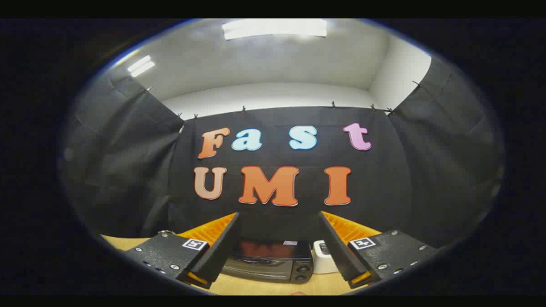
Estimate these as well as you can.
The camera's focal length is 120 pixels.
| pixel x=307, y=144 range from camera | 78 centimetres |
| camera depth of pixel x=320, y=136 | 78 centimetres |
| direct distance pixel x=330, y=111–pixel x=228, y=184 | 92 centimetres |
| pixel x=228, y=184 distance from viewpoint | 73 centimetres |
| range pixel x=307, y=144 to pixel x=251, y=177 | 43 centimetres |
| camera depth of pixel x=251, y=177 | 75 centimetres |
| range to pixel x=330, y=111 | 82 centimetres |
| pixel x=353, y=131 observed depth | 73 centimetres |
